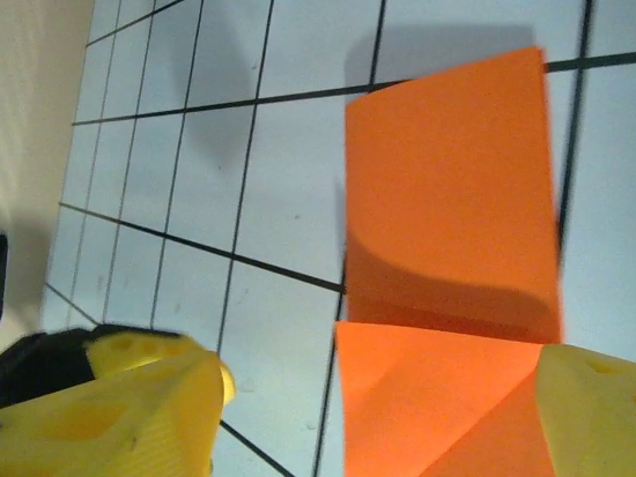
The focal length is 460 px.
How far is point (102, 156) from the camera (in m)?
0.480
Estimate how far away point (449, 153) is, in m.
0.190
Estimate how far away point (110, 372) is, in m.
0.187
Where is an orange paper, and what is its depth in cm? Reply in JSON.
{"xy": [452, 245], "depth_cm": 18.4}
